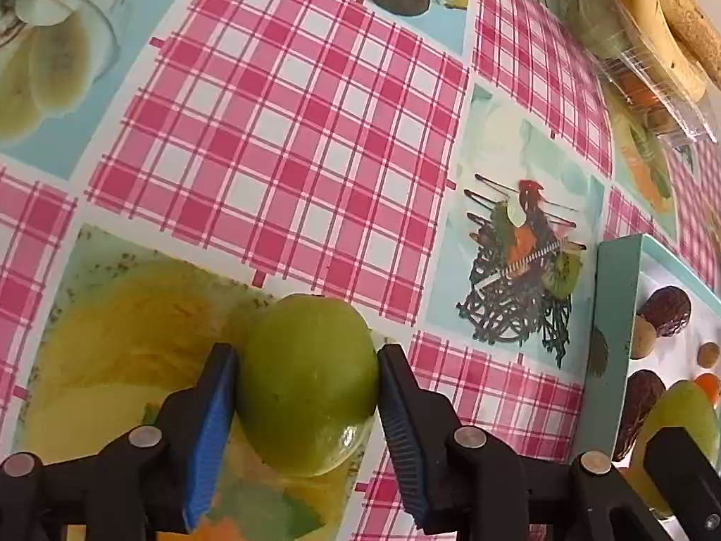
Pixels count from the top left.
> If the arm slides the green fruit located at 308,360 to the right in the image, does that move it away from or toward the dark wrinkled fruit located at 667,309?
Toward.
> Looking from the camera, on which side of the dark wrinkled fruit located at 667,309 would you fail to find the green fruit located at 308,360, right or left?
Right.
> Using a heat-style depth colormap where near is light and far is dark, would the dark wrinkled fruit located at 667,309 or the green fruit located at 308,360 be the lighter patch? Answer the dark wrinkled fruit located at 667,309 or the green fruit located at 308,360.
The green fruit.
